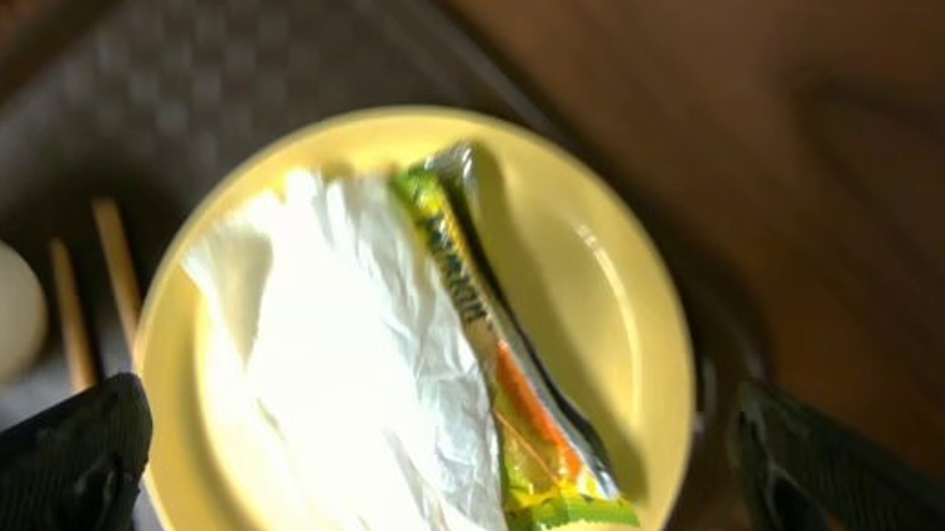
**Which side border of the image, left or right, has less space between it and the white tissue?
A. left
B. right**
A. left

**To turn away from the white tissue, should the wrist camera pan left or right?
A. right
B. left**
A. right

